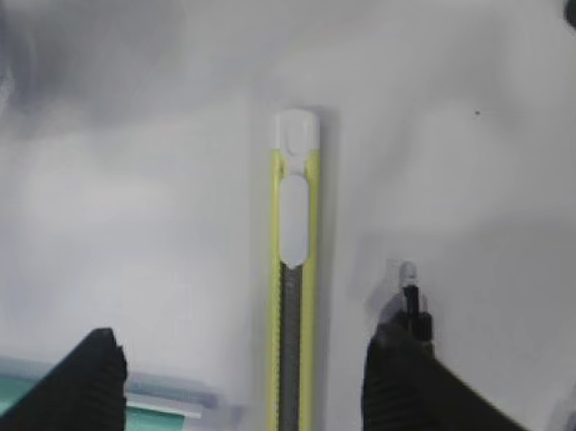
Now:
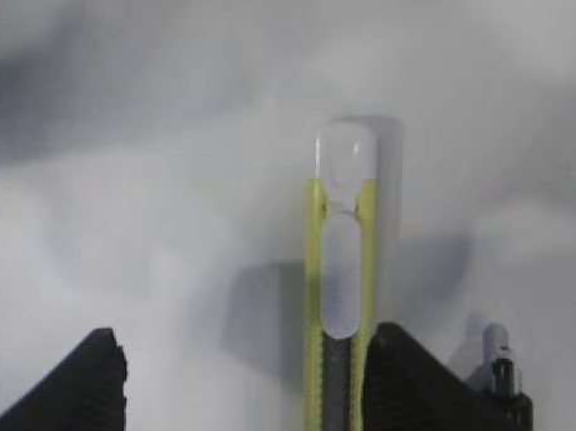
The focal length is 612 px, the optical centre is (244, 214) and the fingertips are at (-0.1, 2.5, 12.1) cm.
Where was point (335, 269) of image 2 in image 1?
[290, 215]
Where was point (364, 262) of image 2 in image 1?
[310, 211]
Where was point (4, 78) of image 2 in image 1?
[46, 69]
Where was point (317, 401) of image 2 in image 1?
[277, 315]
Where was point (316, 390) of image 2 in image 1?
[276, 307]
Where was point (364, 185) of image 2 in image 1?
[310, 154]
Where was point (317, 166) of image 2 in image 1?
[277, 140]
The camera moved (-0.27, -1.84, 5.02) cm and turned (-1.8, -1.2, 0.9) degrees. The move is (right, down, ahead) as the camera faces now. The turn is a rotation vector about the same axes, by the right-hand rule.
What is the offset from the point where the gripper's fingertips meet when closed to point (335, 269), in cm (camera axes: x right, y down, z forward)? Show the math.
In image 1: (290, 215)
Lens distortion: small
With the camera's turn undone = (290, 215) rotated by (1.8, 1.2, -0.9) degrees = (303, 195)
Shift in y = 195 - 269 = -74 px
Pixels from centre = 195 - 214 = -19 px
Depth = (focal length * move down - pixels from centre * move ahead) / shift = (612 * (-1.84) - (-19) * 5.02) / (-74) = (-1126.08 - (-95.38)) / (-74) = -1030.7 / (-74) = 13.9 cm
Right of the camera = (x - centre x) * depth / focal length = (335 - 244) * 13.9 / 612 = 2.1 cm
Down from the camera = (y - centre y) * depth / focal length = (269 - 214) * 13.9 / 612 = 1.2 cm
Offset = (right, down, depth) - fingertips = (2.1, 1.2, 13.9) - (-0.1, 2.5, 12.1) = (2.2, -1.3, 1.8) cm
Between the fingers? no
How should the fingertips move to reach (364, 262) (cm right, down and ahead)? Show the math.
In image 1: (310, 211)
Lens distortion: small
With the camera's turn undone = (310, 211) rotated by (1.8, 1.2, -0.9) degrees = (323, 191)
Shift in y = 191 - 262 = -71 px
Pixels from centre = 191 - 214 = -23 px
Depth = (focal length * move down - pixels from centre * move ahead) / shift = (612 * (-1.84) - (-23) * 5.02) / (-71) = (-1126.08 - (-115.46)) / (-71) = -1010.62 / (-71) = 14.2 cm
Right of the camera = (x - centre x) * depth / focal length = (364 - 244) * 14.2 / 612 = 2.8 cm
Down from the camera = (y - centre y) * depth / focal length = (262 - 214) * 14.2 / 612 = 1.1 cm
Offset = (right, down, depth) - fingertips = (2.8, 1.1, 14.2) - (-0.1, 2.5, 12.1) = (2.9, -1.4, 2.1) cm
Between the fingers? no
